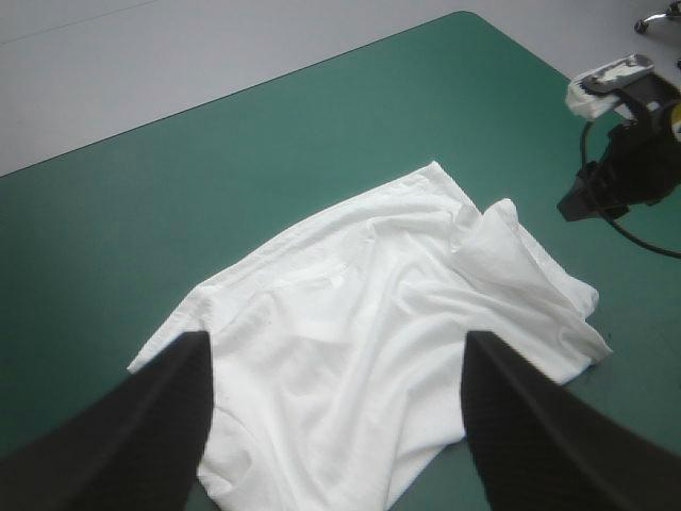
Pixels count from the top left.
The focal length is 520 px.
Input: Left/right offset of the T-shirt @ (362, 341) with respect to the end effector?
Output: 2.9 cm right.
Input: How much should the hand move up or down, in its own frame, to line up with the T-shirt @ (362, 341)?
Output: 23.1 cm down.
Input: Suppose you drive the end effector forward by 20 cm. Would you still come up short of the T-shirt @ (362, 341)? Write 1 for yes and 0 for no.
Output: 1
